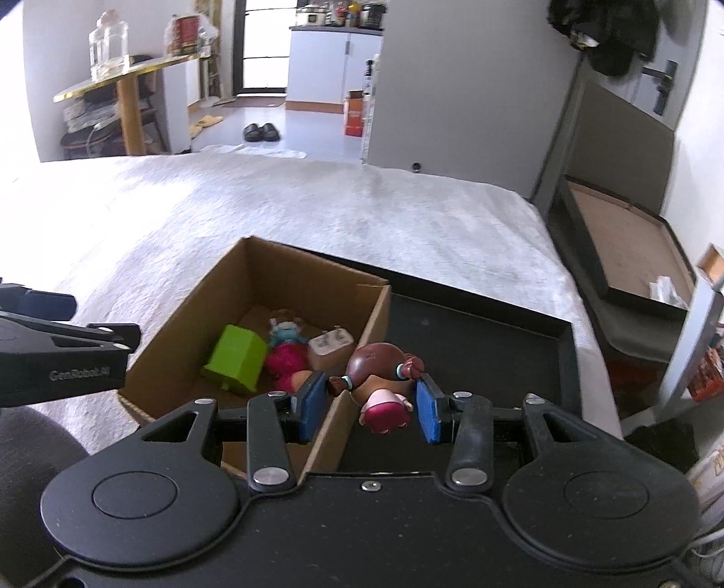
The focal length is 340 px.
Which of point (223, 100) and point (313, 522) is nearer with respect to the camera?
point (313, 522)

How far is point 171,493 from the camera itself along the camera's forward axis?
0.150 feet

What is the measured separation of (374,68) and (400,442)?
1641mm

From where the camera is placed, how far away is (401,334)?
0.37m

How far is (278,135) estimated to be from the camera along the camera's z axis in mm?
1819

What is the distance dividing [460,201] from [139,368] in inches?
22.64

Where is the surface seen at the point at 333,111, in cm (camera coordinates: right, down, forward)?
(-28.7, -145.2, 234.0)

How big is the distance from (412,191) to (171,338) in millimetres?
513

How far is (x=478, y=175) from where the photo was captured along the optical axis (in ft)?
5.05

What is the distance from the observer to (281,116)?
7.250 ft

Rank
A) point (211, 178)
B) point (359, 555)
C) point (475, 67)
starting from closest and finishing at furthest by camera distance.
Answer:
point (359, 555) → point (211, 178) → point (475, 67)

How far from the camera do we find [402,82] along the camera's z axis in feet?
4.12

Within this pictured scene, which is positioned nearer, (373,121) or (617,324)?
(617,324)

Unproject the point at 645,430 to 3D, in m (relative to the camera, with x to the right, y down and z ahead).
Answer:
(0.552, 0.265, 0.477)

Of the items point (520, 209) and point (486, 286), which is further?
point (520, 209)

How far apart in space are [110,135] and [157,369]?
4.793 feet

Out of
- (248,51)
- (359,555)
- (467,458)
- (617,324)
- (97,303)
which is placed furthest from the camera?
(248,51)

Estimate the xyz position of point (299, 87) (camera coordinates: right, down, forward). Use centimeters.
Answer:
(-54.9, -163.6, 222.2)

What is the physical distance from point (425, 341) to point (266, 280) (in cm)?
18.0

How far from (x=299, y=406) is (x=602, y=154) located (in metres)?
0.88

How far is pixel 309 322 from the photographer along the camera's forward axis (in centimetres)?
34.8

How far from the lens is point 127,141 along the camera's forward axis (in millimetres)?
839

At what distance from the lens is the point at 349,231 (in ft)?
1.68
